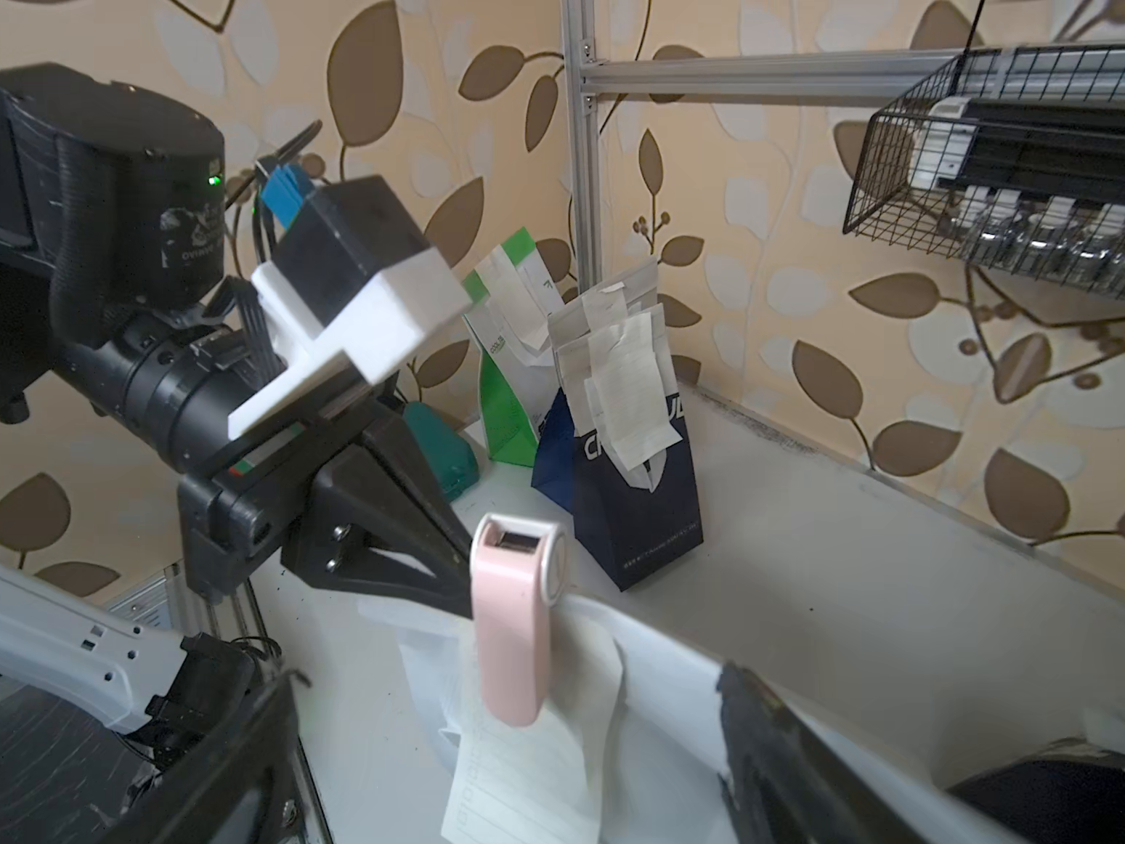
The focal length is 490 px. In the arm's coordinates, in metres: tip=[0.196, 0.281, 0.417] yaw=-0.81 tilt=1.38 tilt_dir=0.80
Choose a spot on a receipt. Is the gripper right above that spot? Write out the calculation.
Receipt: at (524, 785)
Where the gripper would land: below the image
Error right in the image ~ -0.017 m
Error up in the image ~ 0.036 m
Image right, in the arm's axes = (cos(yaw), sin(yaw)) = (cos(-0.81), sin(-0.81)) = (0.689, -0.724)
Image up, in the arm's axes = (-sin(yaw), cos(yaw)) = (0.724, 0.689)
Move = error right * image right + error up * image up = -0.017 * (0.689, -0.724) + 0.036 * (0.724, 0.689) = (0.014, 0.037) m
New position = tip + move = (0.196, 0.281) + (0.014, 0.037) = (0.210, 0.318) m
Length of the move = sqrt(0.014**2 + 0.037**2) = 0.040 m
Lined up (within 0.02 m)? 0.040 >= 0.02, so no
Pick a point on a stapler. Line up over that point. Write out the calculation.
Stapler: at (512, 626)
Where the gripper would land: below the image
Error right in the image ~ -0.007 m
Error up in the image ~ 0.049 m
Image right, in the arm's axes = (cos(yaw), sin(yaw)) = (cos(-0.81), sin(-0.81)) = (0.689, -0.724)
Image up, in the arm's axes = (-sin(yaw), cos(yaw)) = (0.724, 0.689)
Move = error right * image right + error up * image up = -0.007 * (0.689, -0.724) + 0.049 * (0.724, 0.689) = (0.031, 0.039) m
New position = tip + move = (0.196, 0.281) + (0.031, 0.039) = (0.227, 0.320) m
Length of the move = sqrt(0.031**2 + 0.039**2) = 0.050 m
Lined up before moving (within 0.02 m)? 0.050 >= 0.02, so no
